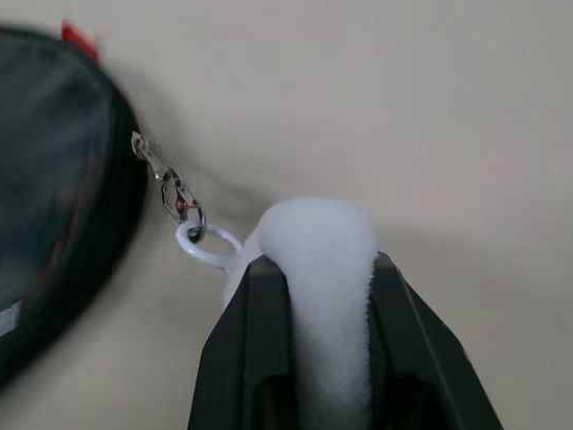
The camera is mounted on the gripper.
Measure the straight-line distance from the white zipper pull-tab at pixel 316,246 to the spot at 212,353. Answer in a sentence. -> The spot at 212,353 lies at a distance from the white zipper pull-tab at pixel 316,246 of about 2.6 centimetres.
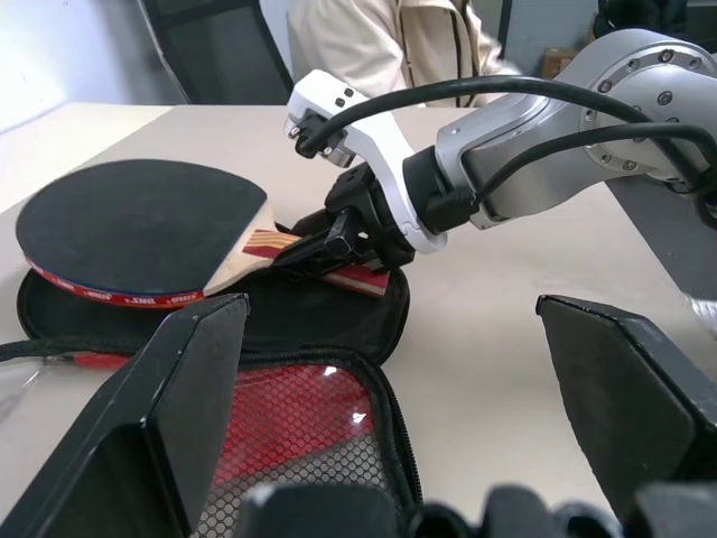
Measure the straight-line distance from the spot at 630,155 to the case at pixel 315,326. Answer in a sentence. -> The case at pixel 315,326 lies at a distance from the spot at 630,155 of about 19.8 centimetres.
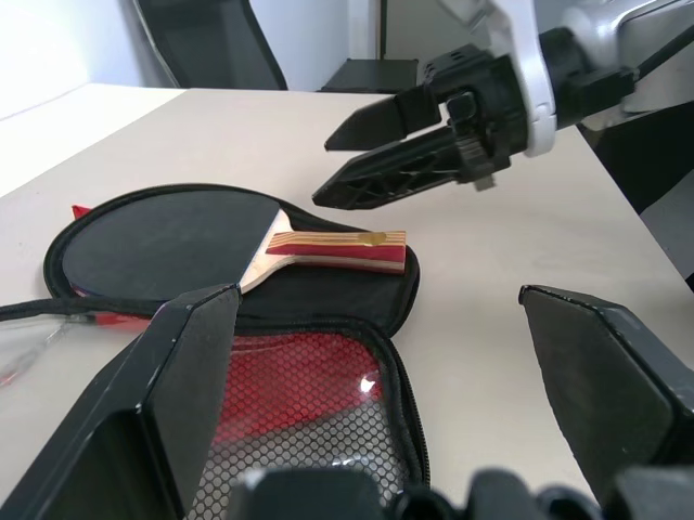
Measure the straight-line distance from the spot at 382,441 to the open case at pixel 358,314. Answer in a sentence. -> The open case at pixel 358,314 lies at a distance from the spot at 382,441 of about 8.4 centimetres.
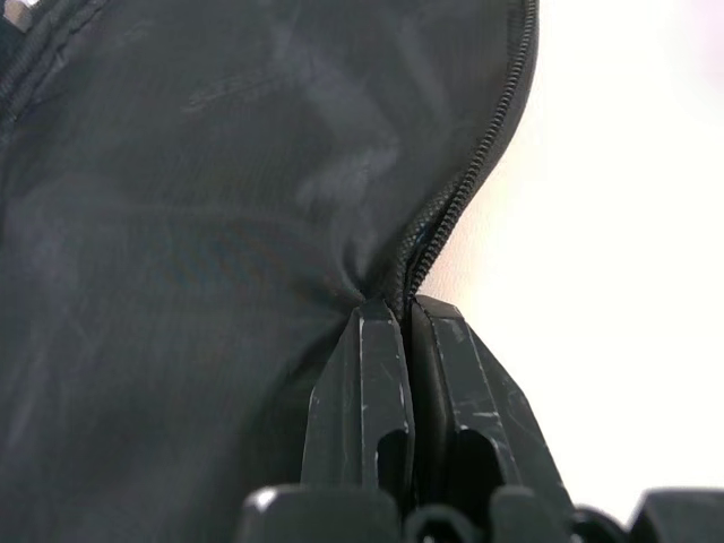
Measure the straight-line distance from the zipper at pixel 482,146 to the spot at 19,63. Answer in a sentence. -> The spot at 19,63 lies at a distance from the zipper at pixel 482,146 of about 16.0 centimetres.
